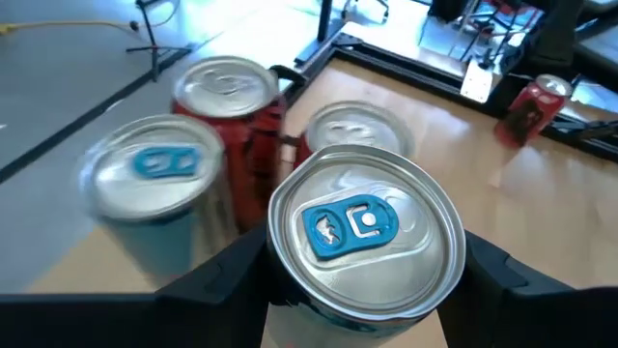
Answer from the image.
<question>Please determine how far apart point 470,120 and point 121,91 are. Use m.</question>
<answer>1.863 m</answer>
<question>Point 1,152 closer than point 280,130? (Y/N)</question>
<answer>N</answer>
<question>the depth at point 196,72? Use m.</question>
<answer>0.178 m</answer>
<question>How much distance separates the camera from point 403,218? Use m.</question>
<answer>0.088 m</answer>
<question>distance from camera to point 121,91? Use m.</question>
<answer>1.776 m</answer>
<question>Let me check the distance from point 280,130 to point 1,152. Use m.</question>
<answer>1.885 m</answer>
<question>Say how far point 196,72 is from point 403,218. Use m.</question>
<answer>0.147 m</answer>
